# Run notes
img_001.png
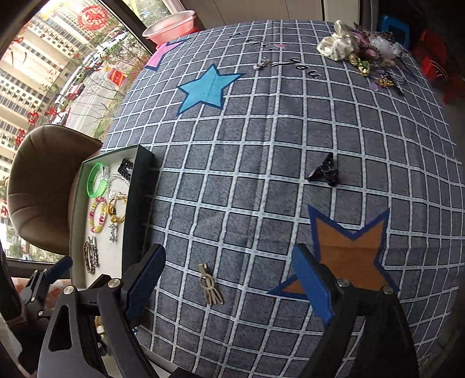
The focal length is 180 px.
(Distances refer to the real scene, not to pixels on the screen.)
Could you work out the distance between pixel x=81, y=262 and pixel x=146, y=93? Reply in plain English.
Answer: Looks like 41.7 centimetres.
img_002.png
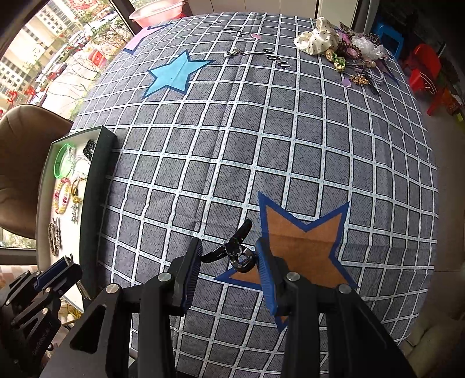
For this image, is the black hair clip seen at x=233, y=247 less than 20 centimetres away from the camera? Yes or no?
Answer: yes
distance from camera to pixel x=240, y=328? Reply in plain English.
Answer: About 16.6 centimetres.
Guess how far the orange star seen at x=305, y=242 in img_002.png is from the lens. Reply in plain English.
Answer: Roughly 17.3 centimetres.
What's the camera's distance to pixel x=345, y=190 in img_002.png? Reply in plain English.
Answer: 17.5 centimetres from the camera.
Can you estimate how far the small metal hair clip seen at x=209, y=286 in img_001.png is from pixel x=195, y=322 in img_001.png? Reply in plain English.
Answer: About 6.2 centimetres apart.
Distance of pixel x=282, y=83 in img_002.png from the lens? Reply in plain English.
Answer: 21.0 centimetres, roughly.
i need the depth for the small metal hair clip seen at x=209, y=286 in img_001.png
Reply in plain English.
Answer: Roughly 19.3 centimetres from the viewpoint.
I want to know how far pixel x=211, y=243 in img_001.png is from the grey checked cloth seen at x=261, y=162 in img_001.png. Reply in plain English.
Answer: Roughly 11.3 centimetres in a straight line.
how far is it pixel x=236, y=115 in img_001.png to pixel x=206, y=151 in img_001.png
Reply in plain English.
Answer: That's roughly 6.7 centimetres.
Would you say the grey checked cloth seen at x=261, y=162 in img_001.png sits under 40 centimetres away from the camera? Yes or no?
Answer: yes
